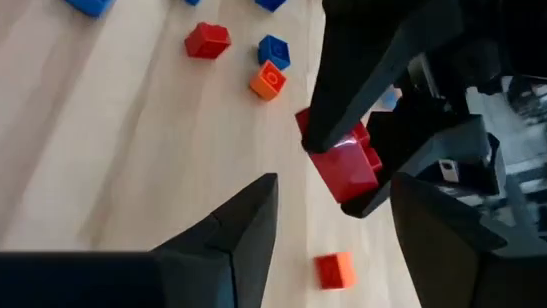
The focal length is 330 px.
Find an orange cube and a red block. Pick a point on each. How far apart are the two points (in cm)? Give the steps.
Orange cube: pixel (268, 82), depth ~ 35.4 cm
Red block: pixel (208, 41), depth ~ 30.0 cm
Offset in the image plane ~ 5.9 cm
Depth offset = 35.4 - 30.0 = 5.4 cm
Total distance = sqrt(offset in the image plane**2 + depth offset**2) = sqrt(5.9**2 + 5.4**2) = 8.0 cm
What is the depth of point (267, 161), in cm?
33.6
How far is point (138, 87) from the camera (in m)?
0.265
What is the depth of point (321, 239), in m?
0.350
